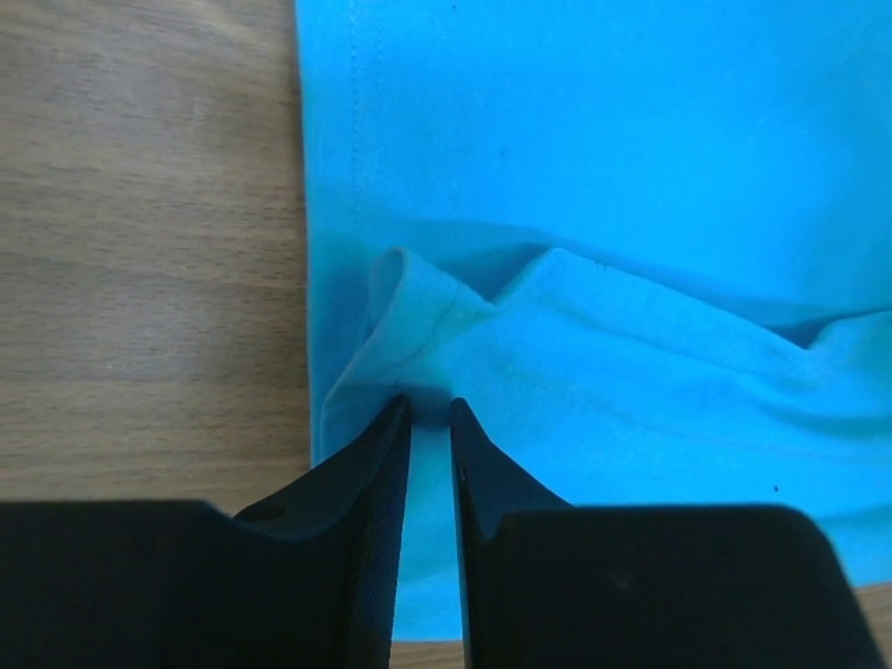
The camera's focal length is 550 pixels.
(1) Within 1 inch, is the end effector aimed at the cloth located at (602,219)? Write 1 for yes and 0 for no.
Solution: 0
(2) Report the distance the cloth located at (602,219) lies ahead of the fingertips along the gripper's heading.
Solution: around 0.038 meters
